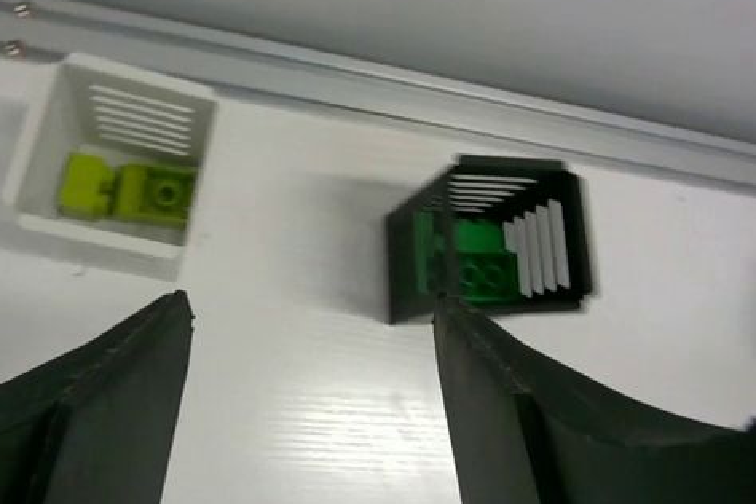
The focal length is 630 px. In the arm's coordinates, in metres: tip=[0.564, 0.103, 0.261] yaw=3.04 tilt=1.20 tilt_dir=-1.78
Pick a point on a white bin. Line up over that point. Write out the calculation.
White bin: pixel (120, 112)
Spot straight below the gripper: (221, 387)
Gap right in the image ≈ -0.065 m
Gap up in the image ≈ 0.135 m
Image right, in the arm's axes = (cos(yaw), sin(yaw)) = (cos(3.04), sin(3.04)) = (-0.995, 0.101)
Image up, in the arm's axes = (-sin(yaw), cos(yaw)) = (-0.101, -0.995)
Move = gap right * image right + gap up * image up = -0.065 * (-0.995, 0.101) + 0.135 * (-0.101, -0.995) = (0.051, -0.141) m
New position = tip + move = (0.564, 0.103) + (0.051, -0.141) = (0.615, -0.038) m
Distance to move = sqrt(0.051^2 + (-0.141)^2) = 0.150 m
Already lined up (within 0.02 m)? 0.150 >= 0.02, so no
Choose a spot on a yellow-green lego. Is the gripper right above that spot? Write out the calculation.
Yellow-green lego: pixel (152, 192)
Spot straight below the gripper: (221, 387)
Gap right in the image ≈ -0.047 m
Gap up in the image ≈ 0.111 m
Image right, in the arm's axes = (cos(yaw), sin(yaw)) = (cos(3.04), sin(3.04)) = (-0.995, 0.101)
Image up, in the arm's axes = (-sin(yaw), cos(yaw)) = (-0.101, -0.995)
Move = gap right * image right + gap up * image up = -0.047 * (-0.995, 0.101) + 0.111 * (-0.101, -0.995) = (0.036, -0.115) m
New position = tip + move = (0.564, 0.103) + (0.036, -0.115) = (0.600, -0.012) m
Distance to move = sqrt(0.036^2 + (-0.115)^2) = 0.121 m
Lined up (within 0.02 m)? 0.121 >= 0.02, so no
